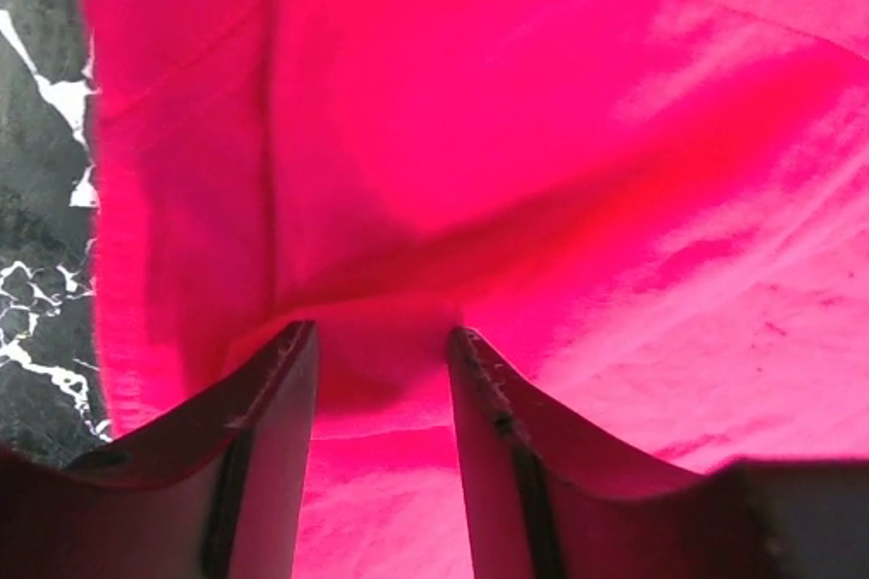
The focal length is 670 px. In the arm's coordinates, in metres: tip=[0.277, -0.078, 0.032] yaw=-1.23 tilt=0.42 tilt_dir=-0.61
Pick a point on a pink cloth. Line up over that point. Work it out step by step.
Pink cloth: pixel (584, 100)
Where the gripper would land: (372, 321)
Gap right in the picture ≈ 0.052 m
Gap up in the picture ≈ 0.044 m
Picture right, in the arm's axes = (cos(yaw), sin(yaw)) = (cos(-1.23), sin(-1.23)) = (0.334, -0.942)
Picture up, in the arm's axes = (-sin(yaw), cos(yaw)) = (0.942, 0.334)
Move = gap right × picture right + gap up × picture up = 0.052 × (0.334, -0.942) + 0.044 × (0.942, 0.334) = (0.059, -0.034) m
New position = tip + move = (0.277, -0.078) + (0.059, -0.034) = (0.336, -0.112) m
Length of the move = √(0.059² + (-0.034)²) = 0.068 m
Lined up to begin with (within 0.02 m)? 0.068 ≥ 0.02, so no
